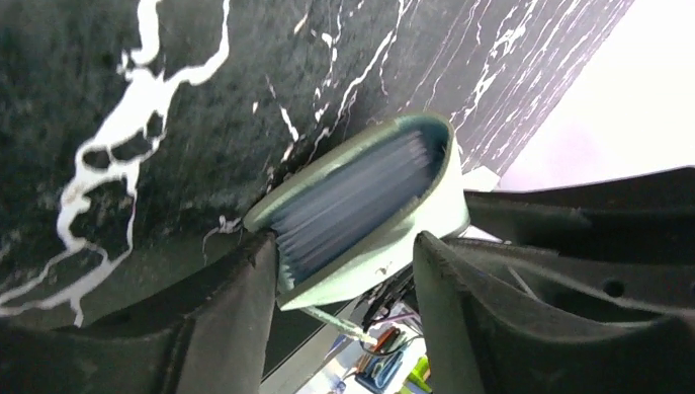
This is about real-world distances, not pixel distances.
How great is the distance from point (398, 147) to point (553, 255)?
10.0 cm

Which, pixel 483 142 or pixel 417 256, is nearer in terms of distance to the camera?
pixel 417 256

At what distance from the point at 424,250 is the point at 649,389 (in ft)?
0.300

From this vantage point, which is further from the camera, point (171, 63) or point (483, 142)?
point (483, 142)

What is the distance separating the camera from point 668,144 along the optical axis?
2.086 ft

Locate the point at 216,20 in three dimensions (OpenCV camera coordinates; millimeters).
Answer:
(-24, -32, 78)

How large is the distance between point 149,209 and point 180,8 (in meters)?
0.047

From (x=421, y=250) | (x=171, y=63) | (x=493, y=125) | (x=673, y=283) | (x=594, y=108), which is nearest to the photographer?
(x=171, y=63)

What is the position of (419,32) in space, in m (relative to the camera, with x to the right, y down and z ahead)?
(0.024, -0.055, 0.144)

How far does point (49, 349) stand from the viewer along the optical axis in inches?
1.68

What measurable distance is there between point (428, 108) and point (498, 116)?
178mm

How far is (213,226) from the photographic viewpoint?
0.412 ft

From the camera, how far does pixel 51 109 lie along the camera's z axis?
66mm

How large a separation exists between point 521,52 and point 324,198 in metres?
0.198

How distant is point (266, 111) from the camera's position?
0.109 meters

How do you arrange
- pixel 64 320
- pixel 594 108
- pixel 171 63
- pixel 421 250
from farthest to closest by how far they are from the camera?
pixel 594 108, pixel 421 250, pixel 64 320, pixel 171 63

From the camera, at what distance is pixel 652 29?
1.995 feet

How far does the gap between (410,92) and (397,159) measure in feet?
0.117

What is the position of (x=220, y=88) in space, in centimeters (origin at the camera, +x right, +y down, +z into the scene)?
(-2.7, -2.3, 9.1)

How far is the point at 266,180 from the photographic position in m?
0.132

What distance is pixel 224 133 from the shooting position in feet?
0.333

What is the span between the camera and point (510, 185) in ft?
2.571

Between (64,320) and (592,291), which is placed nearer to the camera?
(64,320)
